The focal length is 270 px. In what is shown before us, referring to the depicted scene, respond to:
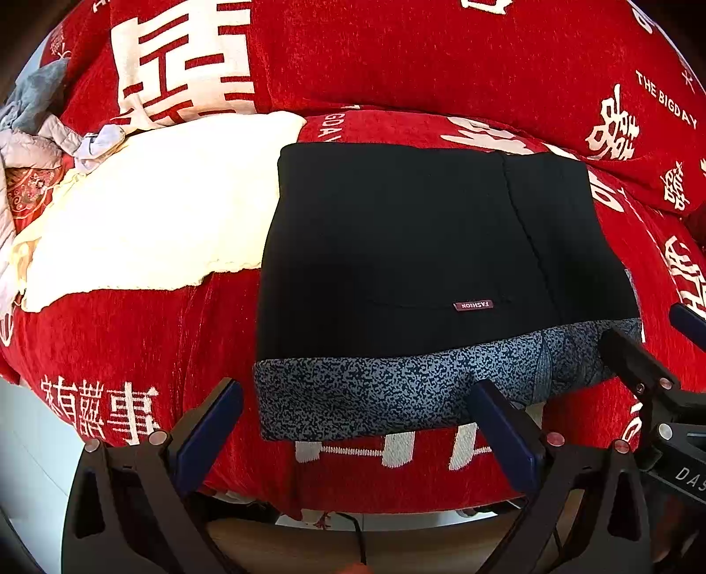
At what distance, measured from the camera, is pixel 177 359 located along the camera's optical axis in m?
0.184

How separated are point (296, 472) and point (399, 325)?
13.1 cm

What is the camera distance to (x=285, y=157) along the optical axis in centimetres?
17.8

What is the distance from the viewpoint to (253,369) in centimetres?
12.2

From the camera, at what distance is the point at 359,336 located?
122 millimetres

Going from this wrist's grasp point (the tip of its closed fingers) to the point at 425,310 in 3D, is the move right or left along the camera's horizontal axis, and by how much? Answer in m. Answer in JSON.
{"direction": "right", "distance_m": 0.034}

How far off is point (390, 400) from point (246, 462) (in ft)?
0.427

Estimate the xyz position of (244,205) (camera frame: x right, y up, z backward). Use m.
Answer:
(-0.112, 0.095, -0.247)

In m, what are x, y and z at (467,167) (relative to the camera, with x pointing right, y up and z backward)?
(0.082, 0.097, -0.171)

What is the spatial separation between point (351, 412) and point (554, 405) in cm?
17.3

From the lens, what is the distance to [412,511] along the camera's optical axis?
15.8 cm

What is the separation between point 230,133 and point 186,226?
0.196m

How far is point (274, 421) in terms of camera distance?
11.3cm

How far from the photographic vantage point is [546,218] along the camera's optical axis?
150 millimetres

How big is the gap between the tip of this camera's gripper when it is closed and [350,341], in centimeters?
1.9

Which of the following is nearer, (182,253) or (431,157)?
(431,157)

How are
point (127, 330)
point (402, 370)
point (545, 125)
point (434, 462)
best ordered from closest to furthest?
point (402, 370) → point (434, 462) → point (127, 330) → point (545, 125)

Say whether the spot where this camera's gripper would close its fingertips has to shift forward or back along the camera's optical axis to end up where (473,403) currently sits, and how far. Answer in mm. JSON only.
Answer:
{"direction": "back", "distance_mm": 31}

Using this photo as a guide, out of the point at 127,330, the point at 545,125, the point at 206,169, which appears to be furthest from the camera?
the point at 545,125

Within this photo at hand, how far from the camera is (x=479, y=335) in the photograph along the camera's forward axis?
120mm

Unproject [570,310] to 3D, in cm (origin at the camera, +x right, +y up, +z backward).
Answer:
(12.8, -0.6, -12.4)

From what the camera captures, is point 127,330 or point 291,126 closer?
point 127,330

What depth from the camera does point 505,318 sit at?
0.125 metres

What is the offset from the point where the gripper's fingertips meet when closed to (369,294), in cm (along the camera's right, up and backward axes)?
(0.7, 3.7, -0.2)

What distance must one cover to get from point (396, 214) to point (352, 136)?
0.779 ft

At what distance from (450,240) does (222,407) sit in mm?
141
